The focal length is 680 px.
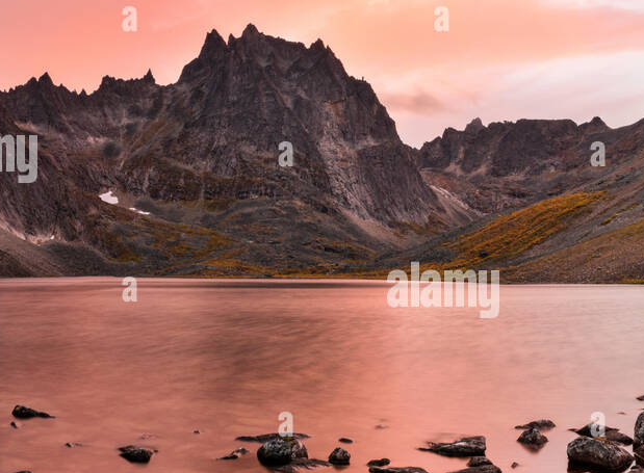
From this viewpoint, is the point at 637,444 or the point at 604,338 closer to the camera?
the point at 637,444

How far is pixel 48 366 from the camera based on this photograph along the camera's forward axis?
4723 centimetres

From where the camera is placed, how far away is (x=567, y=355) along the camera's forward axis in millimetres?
45685

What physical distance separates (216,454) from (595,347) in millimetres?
36350

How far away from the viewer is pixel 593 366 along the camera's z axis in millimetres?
39869

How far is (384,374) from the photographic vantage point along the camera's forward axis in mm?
40387

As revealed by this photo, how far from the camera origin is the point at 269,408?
30766 mm

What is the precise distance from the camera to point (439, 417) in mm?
27373

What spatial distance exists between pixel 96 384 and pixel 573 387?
1019 inches

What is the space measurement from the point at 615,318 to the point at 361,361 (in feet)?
133

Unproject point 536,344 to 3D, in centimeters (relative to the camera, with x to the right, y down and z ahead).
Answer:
(1737, 872, 5241)

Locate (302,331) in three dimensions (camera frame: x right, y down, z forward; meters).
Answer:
(-1.89, 10.10, 71.74)

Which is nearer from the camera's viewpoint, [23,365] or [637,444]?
[637,444]

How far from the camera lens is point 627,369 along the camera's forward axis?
38.2 meters

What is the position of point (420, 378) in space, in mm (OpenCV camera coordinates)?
(5686, 8234, 38014)

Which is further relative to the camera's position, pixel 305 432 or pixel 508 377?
pixel 508 377

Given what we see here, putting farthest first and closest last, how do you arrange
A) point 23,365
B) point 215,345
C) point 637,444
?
1. point 215,345
2. point 23,365
3. point 637,444

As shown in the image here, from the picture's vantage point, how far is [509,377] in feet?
121

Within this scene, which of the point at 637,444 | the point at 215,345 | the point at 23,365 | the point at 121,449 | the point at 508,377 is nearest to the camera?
the point at 637,444

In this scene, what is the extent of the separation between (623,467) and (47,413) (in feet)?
78.0

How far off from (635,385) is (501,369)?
919 cm

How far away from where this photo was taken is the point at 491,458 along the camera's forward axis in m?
20.3

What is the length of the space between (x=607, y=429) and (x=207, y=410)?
56.6ft
